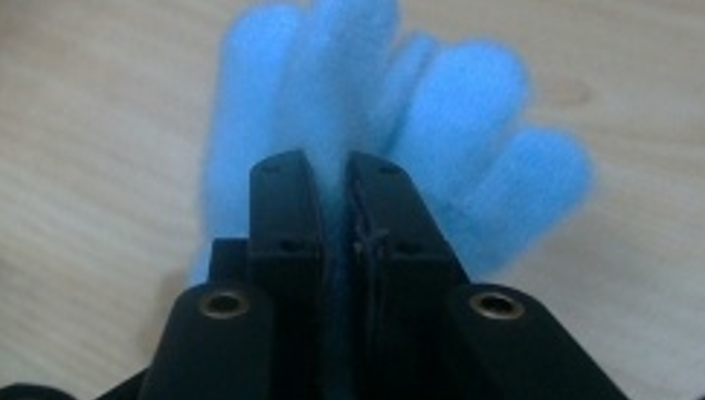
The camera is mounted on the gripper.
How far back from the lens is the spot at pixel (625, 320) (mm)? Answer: Roughly 205 millimeters.
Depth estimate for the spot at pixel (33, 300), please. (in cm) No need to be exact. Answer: Estimated at 21 centimeters.
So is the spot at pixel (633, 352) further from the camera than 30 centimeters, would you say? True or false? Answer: false
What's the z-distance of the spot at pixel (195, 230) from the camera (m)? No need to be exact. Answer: Close to 0.22 meters.
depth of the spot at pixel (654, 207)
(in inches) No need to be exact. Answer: The camera is 9 inches from the spot at pixel (654, 207).
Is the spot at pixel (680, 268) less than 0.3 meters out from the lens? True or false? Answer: true
